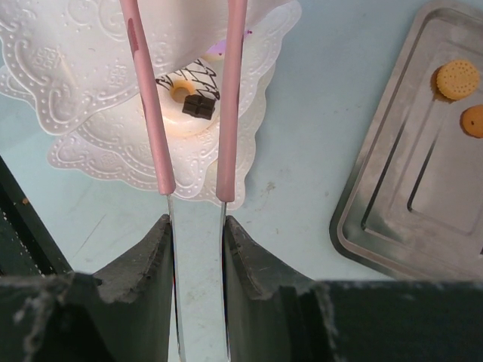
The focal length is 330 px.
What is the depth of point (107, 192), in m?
0.41
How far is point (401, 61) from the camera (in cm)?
40.6
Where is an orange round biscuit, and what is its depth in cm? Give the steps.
Pixel: (459, 75)
Edges: (438, 89), (477, 69)
Span in the image = √((477 - 438)² + (89 - 69)²) = 44 px
True span ≈ 5.3 cm
Depth = focal length · true span / span in the image = 330 · 5.3 / 44 = 39.8 cm
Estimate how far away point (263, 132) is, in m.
0.41
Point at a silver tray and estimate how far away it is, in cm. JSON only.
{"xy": [423, 220], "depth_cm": 40.5}
